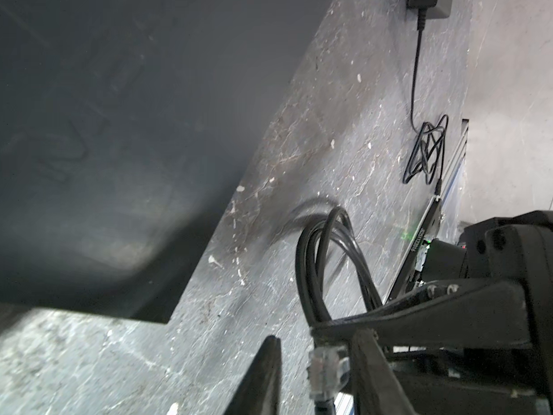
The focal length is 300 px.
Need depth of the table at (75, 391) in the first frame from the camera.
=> about 11.4 centimeters
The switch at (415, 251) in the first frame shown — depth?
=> about 40.6 centimeters
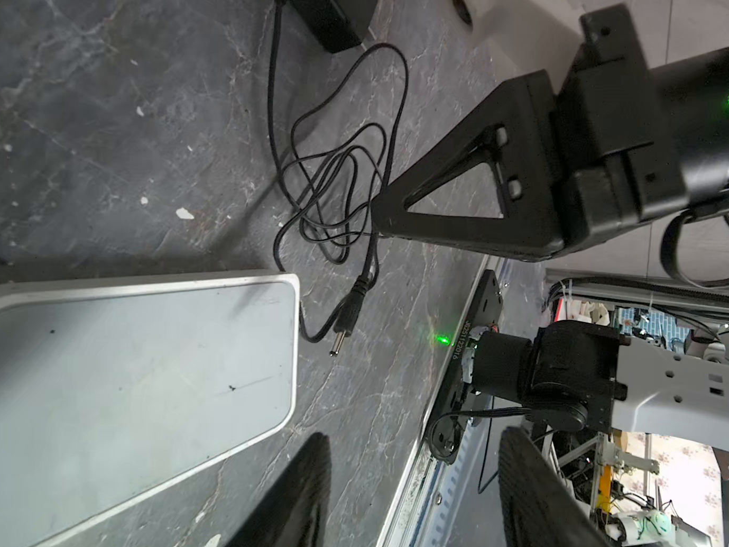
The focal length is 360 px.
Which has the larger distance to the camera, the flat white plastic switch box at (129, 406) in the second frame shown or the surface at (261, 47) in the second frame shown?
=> the surface at (261, 47) in the second frame shown
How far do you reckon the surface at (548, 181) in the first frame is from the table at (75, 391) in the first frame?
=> about 73.9 centimeters
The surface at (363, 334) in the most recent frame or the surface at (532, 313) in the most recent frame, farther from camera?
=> the surface at (532, 313) in the most recent frame
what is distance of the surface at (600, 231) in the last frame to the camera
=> about 10.1 centimeters
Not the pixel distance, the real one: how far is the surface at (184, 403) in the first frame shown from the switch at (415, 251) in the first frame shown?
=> about 34.7 centimeters
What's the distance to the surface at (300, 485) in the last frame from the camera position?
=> about 8.1 centimeters
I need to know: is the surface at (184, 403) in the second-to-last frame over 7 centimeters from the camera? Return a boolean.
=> true
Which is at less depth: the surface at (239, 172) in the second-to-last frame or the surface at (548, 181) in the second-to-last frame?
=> the surface at (239, 172) in the second-to-last frame
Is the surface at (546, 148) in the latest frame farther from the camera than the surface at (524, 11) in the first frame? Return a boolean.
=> false
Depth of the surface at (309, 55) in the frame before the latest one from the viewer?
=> about 15.8 centimeters
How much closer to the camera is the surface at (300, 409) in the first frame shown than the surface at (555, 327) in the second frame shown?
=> 6.9 centimeters
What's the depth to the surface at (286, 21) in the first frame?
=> about 10.6 centimeters
